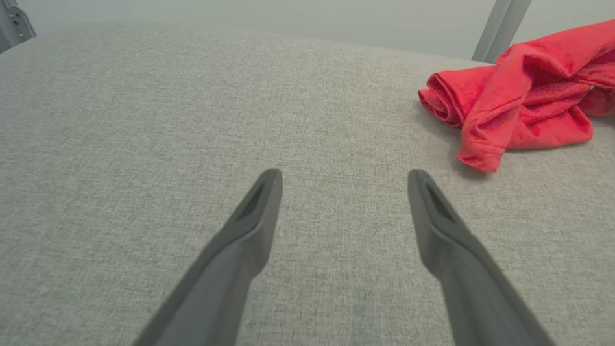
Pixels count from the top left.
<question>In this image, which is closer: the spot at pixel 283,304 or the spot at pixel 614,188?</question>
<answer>the spot at pixel 283,304</answer>
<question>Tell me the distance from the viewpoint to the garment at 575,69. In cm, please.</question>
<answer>roughly 21.0 centimetres</answer>
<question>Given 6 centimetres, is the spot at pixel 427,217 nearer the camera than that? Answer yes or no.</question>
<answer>no</answer>
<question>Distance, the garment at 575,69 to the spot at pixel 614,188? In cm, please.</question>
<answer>roughly 9.0 centimetres</answer>
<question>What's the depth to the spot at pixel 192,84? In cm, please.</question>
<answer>roughly 25.8 centimetres</answer>
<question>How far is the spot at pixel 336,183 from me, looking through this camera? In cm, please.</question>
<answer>roughly 19.0 centimetres</answer>
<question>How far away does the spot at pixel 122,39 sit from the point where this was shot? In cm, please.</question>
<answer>roughly 31.6 centimetres</answer>
